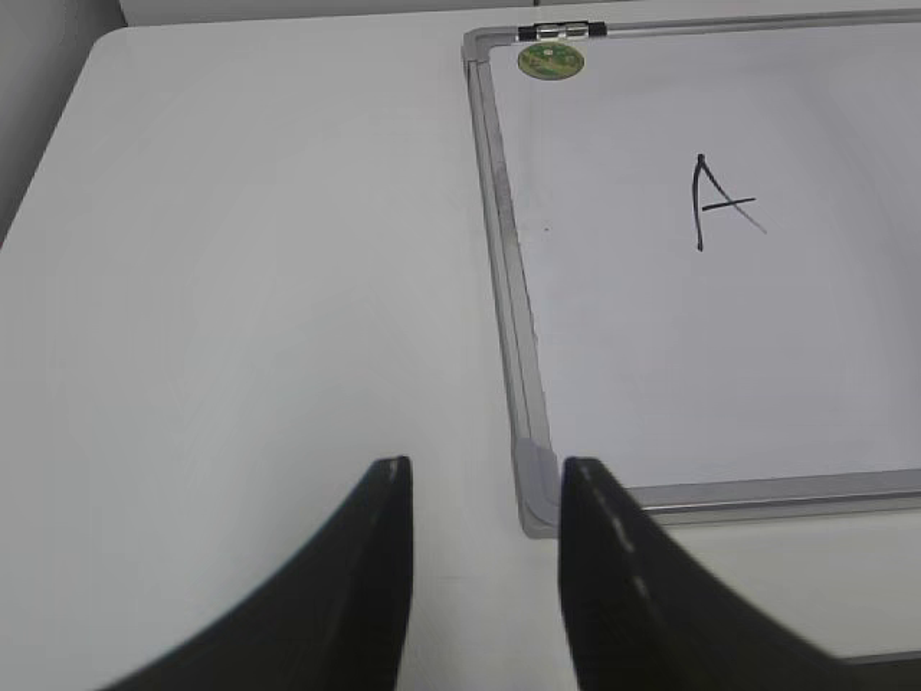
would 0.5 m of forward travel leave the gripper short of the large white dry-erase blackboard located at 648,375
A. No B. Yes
A
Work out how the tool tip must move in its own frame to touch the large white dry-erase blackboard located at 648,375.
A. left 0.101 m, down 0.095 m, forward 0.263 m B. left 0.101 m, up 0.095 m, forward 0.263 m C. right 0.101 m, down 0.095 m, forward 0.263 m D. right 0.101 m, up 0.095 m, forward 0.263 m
C
